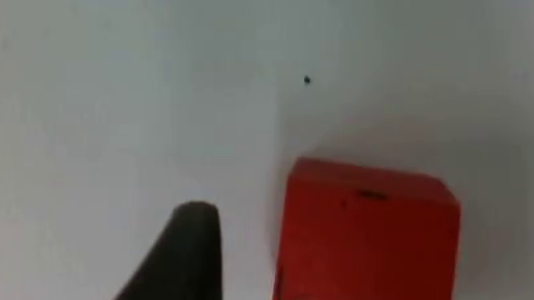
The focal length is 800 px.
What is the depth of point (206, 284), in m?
0.090
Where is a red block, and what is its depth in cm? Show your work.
Position in the image: (369, 237)
Endpoints: (280, 245), (453, 266)
Apparent size = sqrt((453 - 280)^2 + (266 - 245)^2) = 174 px
True size ≈ 4.9 cm
Distance from the camera = focal length * true size / apparent size = 800 * 4.9 / 174 = 22.5 cm
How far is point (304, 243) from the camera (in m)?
0.233
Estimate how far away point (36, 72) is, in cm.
28.7
